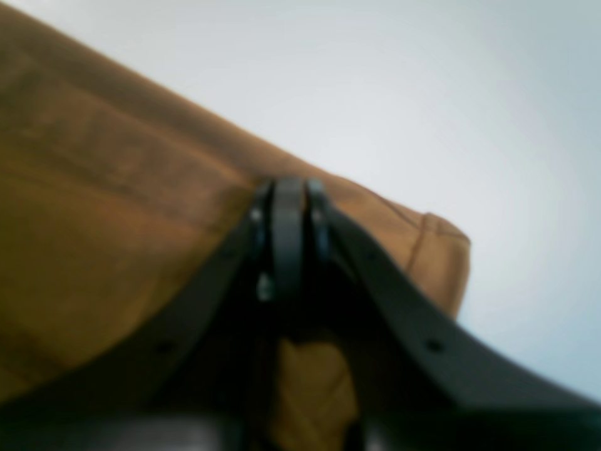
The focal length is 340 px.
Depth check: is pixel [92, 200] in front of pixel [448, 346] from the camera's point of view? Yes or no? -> no
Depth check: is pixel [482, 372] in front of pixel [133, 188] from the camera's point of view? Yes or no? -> yes
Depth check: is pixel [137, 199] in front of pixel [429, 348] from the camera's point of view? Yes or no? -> no
